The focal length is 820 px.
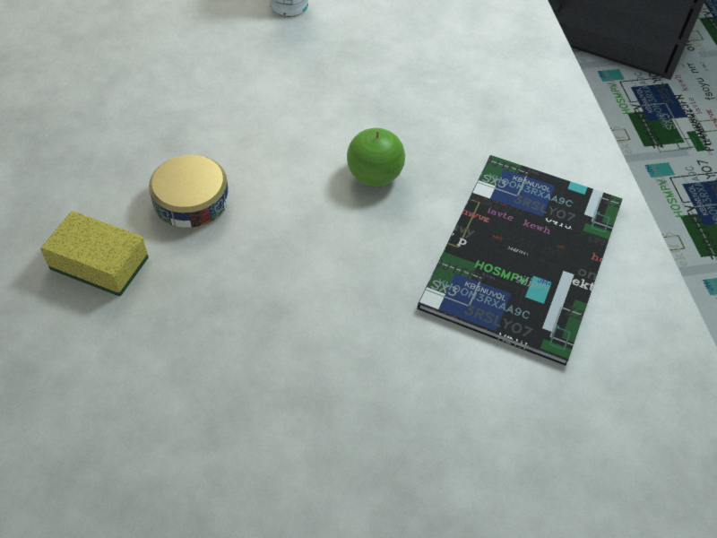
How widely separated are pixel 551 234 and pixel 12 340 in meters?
0.57

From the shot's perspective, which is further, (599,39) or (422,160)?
(599,39)

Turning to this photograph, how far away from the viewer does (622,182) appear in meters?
0.96

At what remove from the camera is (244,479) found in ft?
2.42

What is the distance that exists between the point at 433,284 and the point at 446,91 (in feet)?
1.02

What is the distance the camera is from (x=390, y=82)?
3.458ft

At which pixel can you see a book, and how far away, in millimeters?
(522,259), 879 millimeters

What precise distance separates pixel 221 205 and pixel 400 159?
20.4 cm

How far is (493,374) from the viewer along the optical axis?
808mm

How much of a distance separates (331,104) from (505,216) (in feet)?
0.89

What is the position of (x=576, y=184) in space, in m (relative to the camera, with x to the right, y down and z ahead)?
(0.252, -0.098, 0.946)

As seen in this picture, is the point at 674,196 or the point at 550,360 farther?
the point at 674,196

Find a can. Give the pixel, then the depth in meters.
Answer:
(189, 191), 0.890 meters

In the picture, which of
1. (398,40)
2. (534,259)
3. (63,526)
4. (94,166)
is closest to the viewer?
(63,526)

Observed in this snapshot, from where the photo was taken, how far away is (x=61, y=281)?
2.817 feet

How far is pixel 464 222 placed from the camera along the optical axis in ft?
2.98

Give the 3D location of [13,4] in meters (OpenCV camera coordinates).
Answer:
(-0.474, -0.364, 1.127)

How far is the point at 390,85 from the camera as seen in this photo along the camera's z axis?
3.448 ft

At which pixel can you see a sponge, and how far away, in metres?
(95, 253), 0.836 metres

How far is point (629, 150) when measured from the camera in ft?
6.56
